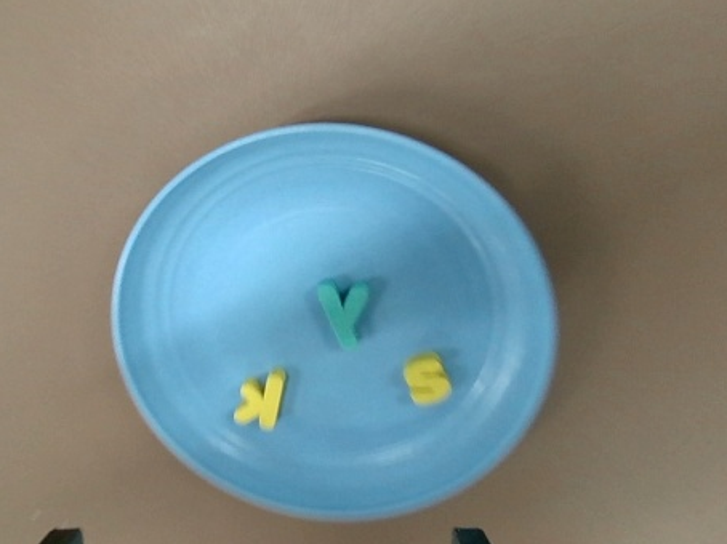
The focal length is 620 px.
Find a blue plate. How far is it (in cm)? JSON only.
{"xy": [178, 237], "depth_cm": 28.1}
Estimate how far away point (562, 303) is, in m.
0.29
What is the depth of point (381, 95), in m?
0.26
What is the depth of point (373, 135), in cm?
24.0
